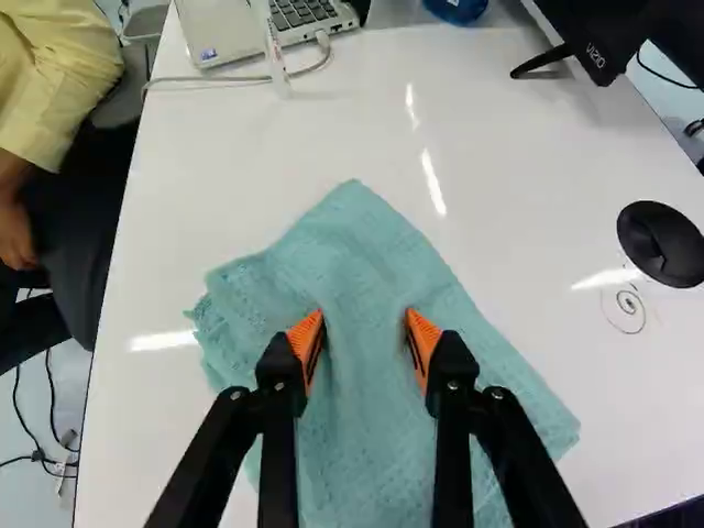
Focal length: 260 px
Q1. From this vantage point, how far off is the black stand seen at [546, 58]? In cm, please.
A1. about 29.9 centimeters

Q2. i need the depth for the laptop seen at [228, 26]
In cm, please.
A2. about 34.1 centimeters

Q3. depth of the round black disc seen at [661, 243]
In cm, please.
A3. about 23.3 centimeters

